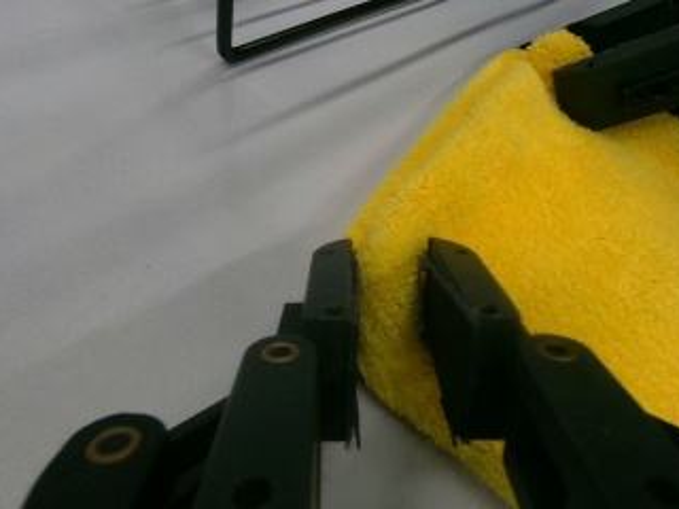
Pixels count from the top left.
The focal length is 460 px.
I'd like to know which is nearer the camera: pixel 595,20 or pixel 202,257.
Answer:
Pretty sure it's pixel 202,257.
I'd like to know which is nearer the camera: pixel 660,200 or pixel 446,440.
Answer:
Pretty sure it's pixel 446,440.
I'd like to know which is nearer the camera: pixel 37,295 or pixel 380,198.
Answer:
Pretty sure it's pixel 37,295.
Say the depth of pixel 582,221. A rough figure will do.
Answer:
About 12 centimeters.
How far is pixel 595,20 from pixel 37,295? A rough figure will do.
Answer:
roughly 19 centimeters
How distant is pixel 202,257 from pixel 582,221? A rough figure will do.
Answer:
That's roughly 10 centimeters.
